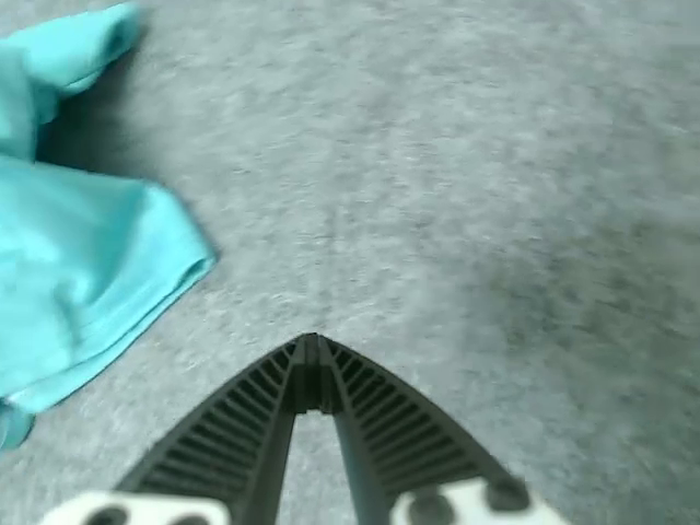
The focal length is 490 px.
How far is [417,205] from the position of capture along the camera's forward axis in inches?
9.21

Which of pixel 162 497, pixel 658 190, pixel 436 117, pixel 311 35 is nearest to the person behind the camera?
pixel 162 497

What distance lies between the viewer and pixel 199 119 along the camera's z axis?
0.889ft

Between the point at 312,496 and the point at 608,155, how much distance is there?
0.200 m

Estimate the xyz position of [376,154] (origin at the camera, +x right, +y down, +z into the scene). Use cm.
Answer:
(1.4, -5.4, 24.3)

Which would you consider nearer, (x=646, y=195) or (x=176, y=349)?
(x=646, y=195)

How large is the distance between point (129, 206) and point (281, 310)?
96 millimetres

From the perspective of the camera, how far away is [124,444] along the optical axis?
0.810 feet

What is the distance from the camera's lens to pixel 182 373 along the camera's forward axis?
0.247 m

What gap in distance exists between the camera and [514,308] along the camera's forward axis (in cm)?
21.6

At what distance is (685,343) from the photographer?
199 mm

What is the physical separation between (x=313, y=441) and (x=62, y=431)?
0.444 feet

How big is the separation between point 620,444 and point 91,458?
24.5 centimetres

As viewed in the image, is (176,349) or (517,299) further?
(176,349)

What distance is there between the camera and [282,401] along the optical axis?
0.350ft

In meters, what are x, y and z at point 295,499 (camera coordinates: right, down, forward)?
(-0.023, 0.106, 0.223)

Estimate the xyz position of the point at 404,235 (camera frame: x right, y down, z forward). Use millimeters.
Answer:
(26, -13, 233)

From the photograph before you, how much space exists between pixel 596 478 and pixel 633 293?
76 mm

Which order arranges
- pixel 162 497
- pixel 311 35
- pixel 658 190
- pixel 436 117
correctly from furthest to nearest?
pixel 311 35 > pixel 436 117 > pixel 658 190 > pixel 162 497

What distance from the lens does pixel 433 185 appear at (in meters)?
0.234

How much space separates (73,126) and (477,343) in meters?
0.257

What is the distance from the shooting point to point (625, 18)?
22.7 centimetres

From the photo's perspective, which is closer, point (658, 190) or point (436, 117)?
point (658, 190)
